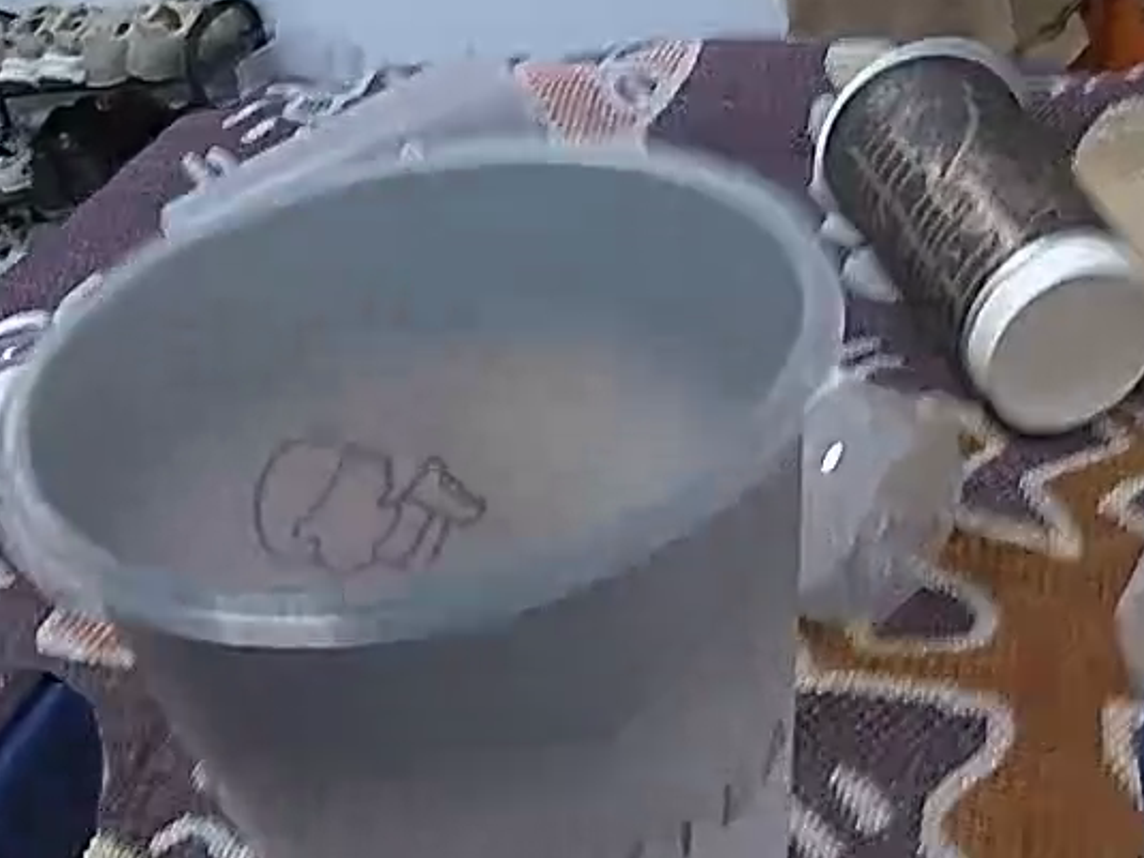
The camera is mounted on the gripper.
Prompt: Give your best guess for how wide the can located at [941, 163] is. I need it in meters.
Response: 0.067 meters

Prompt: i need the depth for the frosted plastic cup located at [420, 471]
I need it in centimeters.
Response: 16.0 centimeters

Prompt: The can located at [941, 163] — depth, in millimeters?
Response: 429 millimeters

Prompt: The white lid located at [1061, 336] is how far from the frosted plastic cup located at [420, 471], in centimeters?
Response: 27.5 centimeters

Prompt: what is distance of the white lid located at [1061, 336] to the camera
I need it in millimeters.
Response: 384 millimeters

